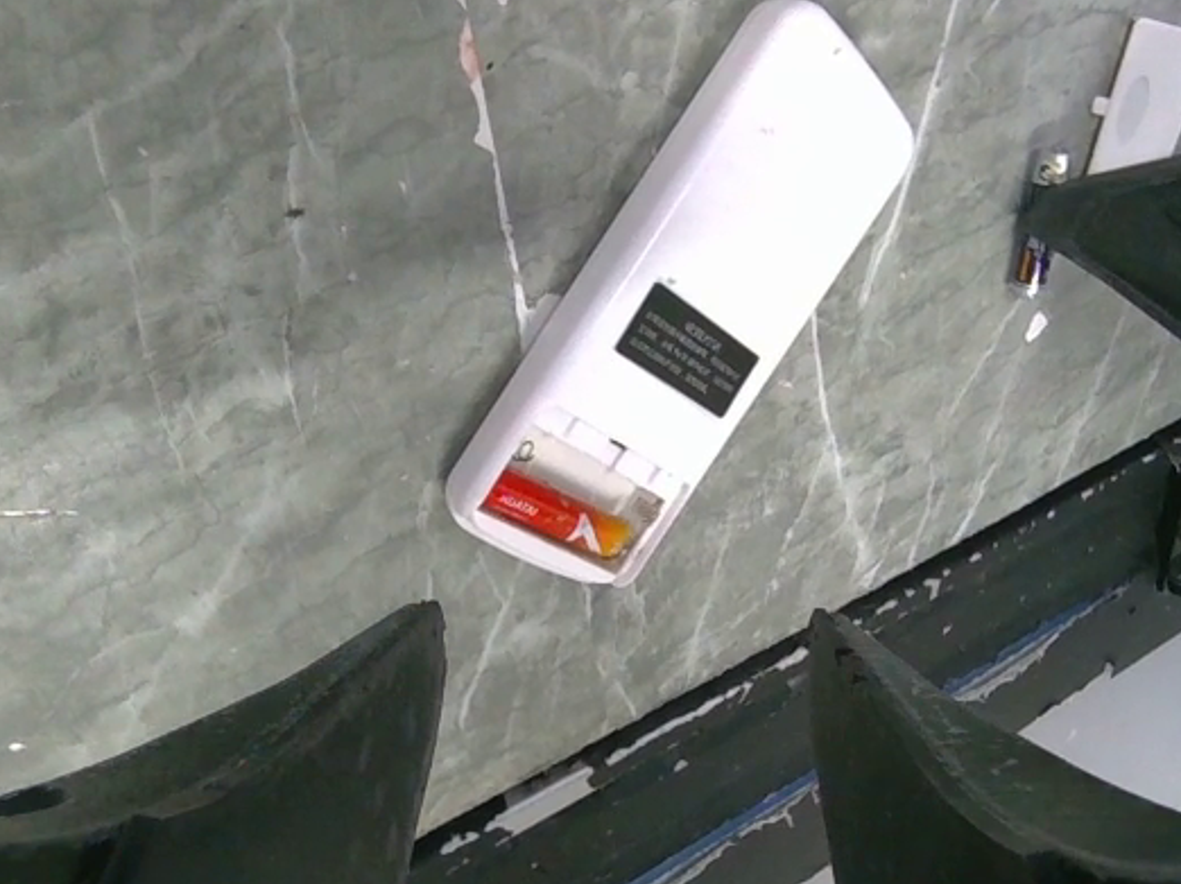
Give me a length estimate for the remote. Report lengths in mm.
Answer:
131
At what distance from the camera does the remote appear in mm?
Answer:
210
